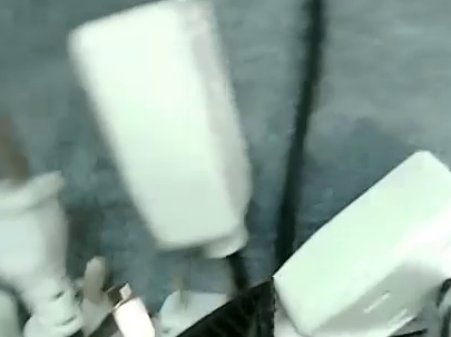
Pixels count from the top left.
> Measure the long white block for me, longest side. Measure in inches.
1.9
> distance camera the white socket
Measure in inches.
4.1
> what is distance of the long white block to the camera
Measure in inches.
3.8
> Can you estimate how far the white socket near [381, 257] is from the white plug near [8, 201], in inches?
3.0
> Say the depth of the white plug. Measure in inches.
4.0
